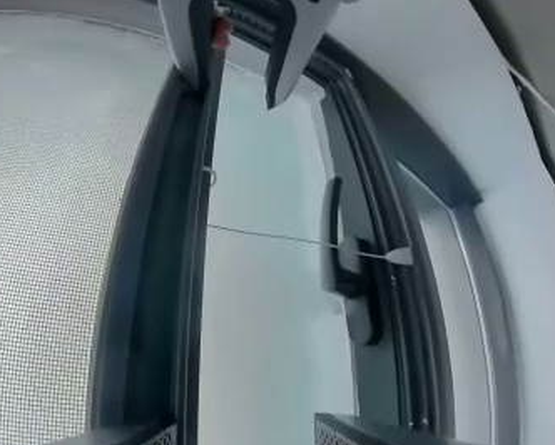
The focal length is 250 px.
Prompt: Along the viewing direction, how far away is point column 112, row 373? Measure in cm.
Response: 6.8cm

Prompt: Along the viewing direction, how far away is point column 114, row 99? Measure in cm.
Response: 24.3cm

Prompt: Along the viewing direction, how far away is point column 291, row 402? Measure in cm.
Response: 17.7cm

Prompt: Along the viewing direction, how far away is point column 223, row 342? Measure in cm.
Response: 17.3cm

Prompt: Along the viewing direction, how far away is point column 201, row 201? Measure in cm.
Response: 12.6cm

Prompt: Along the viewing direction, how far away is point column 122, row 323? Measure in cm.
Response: 8.1cm

